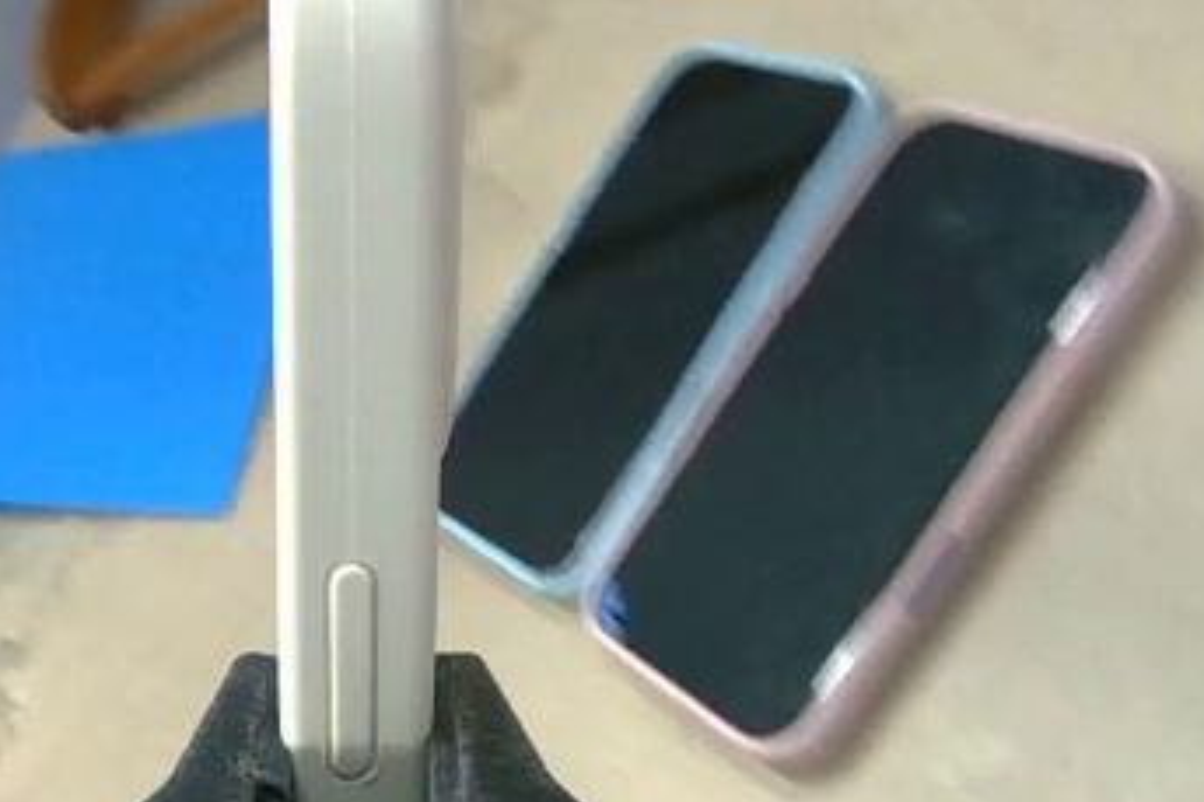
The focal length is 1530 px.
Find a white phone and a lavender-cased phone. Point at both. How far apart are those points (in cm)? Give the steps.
White phone: pixel (365, 64), depth ≈ 10.1 cm
Lavender-cased phone: pixel (1107, 306), depth ≈ 30.7 cm
Offset across the image ≈ 15.0 cm
Depth offset = 30.7 − 10.1 = 20.6 cm
Straight-line distance = √(offset across the image² + depth offset²) = √(15.0² + 20.6²) = 25.5 cm
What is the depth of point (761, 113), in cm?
39.1
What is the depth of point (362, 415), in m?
0.106
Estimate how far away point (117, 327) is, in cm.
56.7
